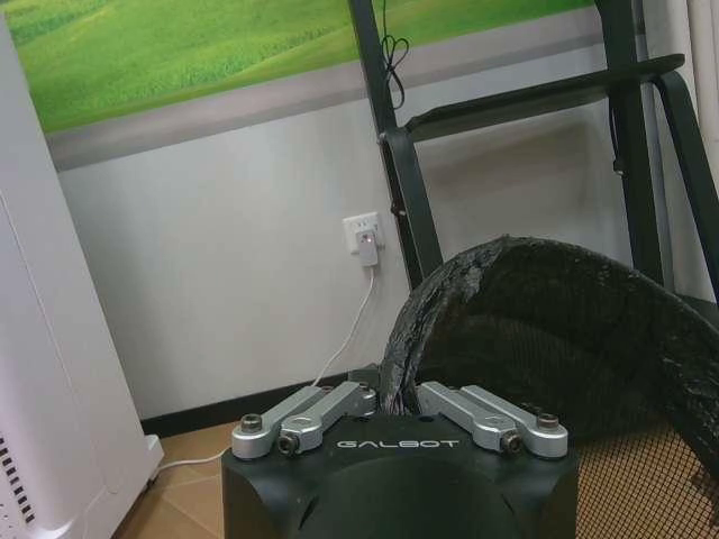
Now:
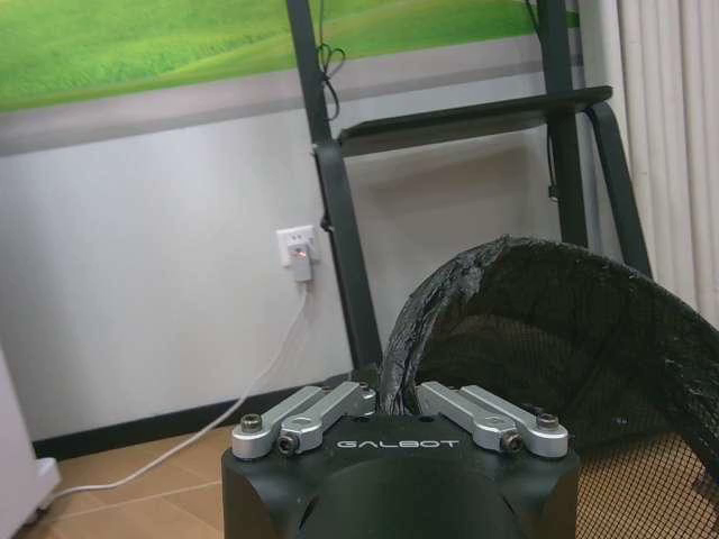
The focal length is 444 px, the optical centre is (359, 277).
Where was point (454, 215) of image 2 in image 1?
[515, 194]
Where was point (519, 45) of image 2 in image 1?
[577, 18]
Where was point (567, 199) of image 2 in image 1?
[633, 172]
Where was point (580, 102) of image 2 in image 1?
[645, 73]
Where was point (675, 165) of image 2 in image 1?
out of view
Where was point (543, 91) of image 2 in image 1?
[604, 65]
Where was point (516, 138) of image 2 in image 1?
[576, 114]
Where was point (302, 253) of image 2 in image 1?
[369, 239]
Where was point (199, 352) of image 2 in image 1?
[275, 337]
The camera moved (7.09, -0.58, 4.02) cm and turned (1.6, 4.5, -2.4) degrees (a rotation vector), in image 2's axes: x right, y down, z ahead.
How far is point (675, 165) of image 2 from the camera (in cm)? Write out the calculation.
In image 1: out of view, so can't triangulate
Depth by eye: about 92.3 cm
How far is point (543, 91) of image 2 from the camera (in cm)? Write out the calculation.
In image 1: (604, 65)
Lens distortion: small
With the camera's turn undone = (604, 65) rotated by (-1.6, -4.5, 2.4) degrees = (566, 97)
Shift in x = 566 - 543 = 23 px
Pixels from centre = 566 - 359 = 207 px
Depth = (focal length * move right - pixels from centre * move ahead) / shift = (444 * 7.09 - 207 * 4.02) / 23 = (3147.96 - 832.14) / 23 = 2315.82 / 23 = 100.7 cm
